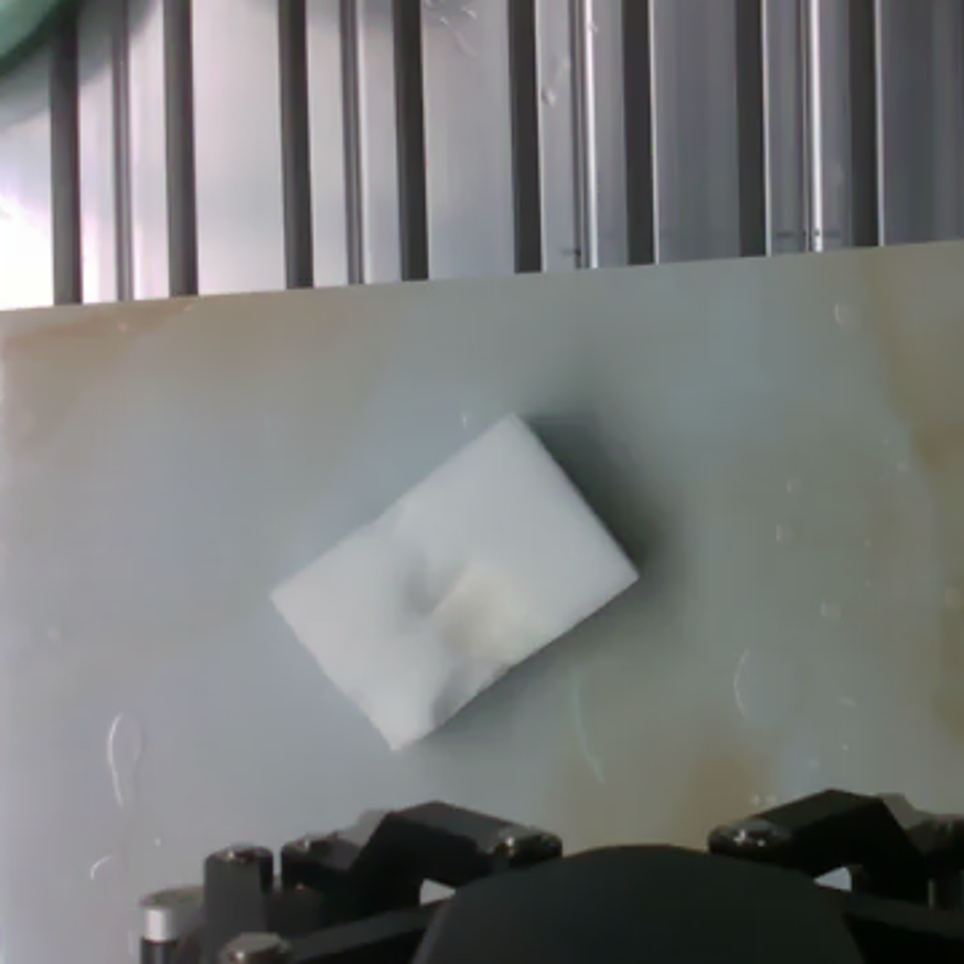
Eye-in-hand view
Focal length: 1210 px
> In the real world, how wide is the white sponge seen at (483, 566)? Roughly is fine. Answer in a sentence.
A grasp on the white sponge seen at (483, 566) requires a jaw opening of about 0.07 meters.
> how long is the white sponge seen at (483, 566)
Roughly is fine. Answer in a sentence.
A ruler laid along the white sponge seen at (483, 566) would read about 0.10 meters.
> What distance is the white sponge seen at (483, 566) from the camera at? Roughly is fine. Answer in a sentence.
From the lens, the white sponge seen at (483, 566) is about 0.40 meters away.
